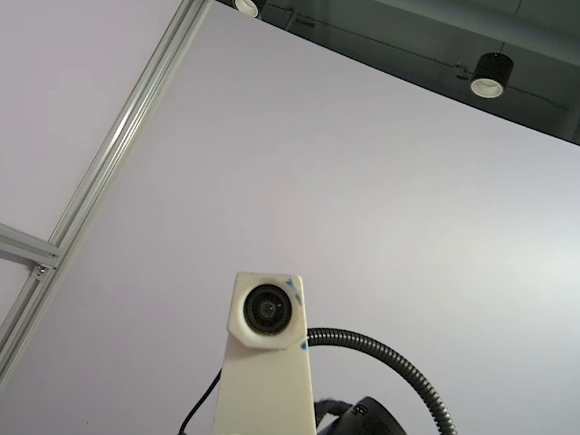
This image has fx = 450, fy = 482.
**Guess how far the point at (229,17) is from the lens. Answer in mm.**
894 mm.

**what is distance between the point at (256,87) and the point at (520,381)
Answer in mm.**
630 mm.

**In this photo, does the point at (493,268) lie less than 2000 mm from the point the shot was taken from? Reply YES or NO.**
YES.

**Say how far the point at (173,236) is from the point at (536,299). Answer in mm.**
594 mm.

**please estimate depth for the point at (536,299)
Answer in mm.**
738 mm.

